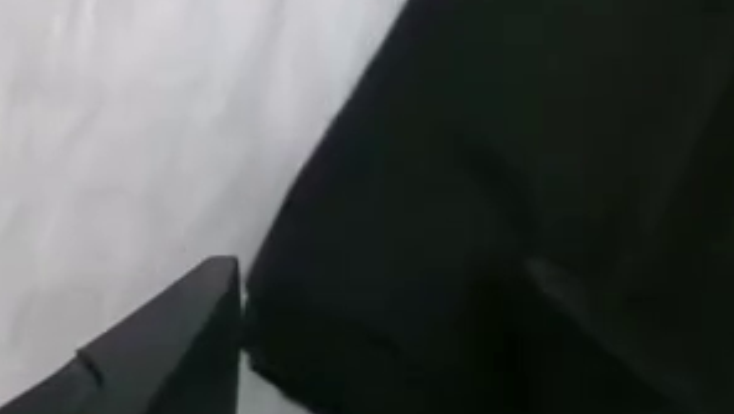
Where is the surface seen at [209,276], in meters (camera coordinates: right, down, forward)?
(-0.019, 0.008, 0.096)

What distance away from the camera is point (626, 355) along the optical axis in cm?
7.9

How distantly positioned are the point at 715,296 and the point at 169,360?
0.092 metres

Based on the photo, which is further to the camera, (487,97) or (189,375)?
(487,97)

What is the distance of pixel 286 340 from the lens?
0.127 metres

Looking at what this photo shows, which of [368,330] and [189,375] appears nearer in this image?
[189,375]

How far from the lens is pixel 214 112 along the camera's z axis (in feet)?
0.475

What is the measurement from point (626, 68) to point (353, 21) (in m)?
0.048

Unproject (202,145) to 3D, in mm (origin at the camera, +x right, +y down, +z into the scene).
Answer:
(-30, -11, 144)

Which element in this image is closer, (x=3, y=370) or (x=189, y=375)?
(x=189, y=375)

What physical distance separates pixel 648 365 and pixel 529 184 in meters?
0.055

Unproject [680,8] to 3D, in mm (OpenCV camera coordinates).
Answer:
(52, -33, 134)

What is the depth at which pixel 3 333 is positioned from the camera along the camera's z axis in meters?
0.140

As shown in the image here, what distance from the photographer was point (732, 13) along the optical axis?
0.135 m

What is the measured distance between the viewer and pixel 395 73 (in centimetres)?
13.3

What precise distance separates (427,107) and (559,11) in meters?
0.027

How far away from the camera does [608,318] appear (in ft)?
0.295

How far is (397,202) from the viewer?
12.9 centimetres

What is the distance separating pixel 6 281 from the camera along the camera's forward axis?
0.461 ft
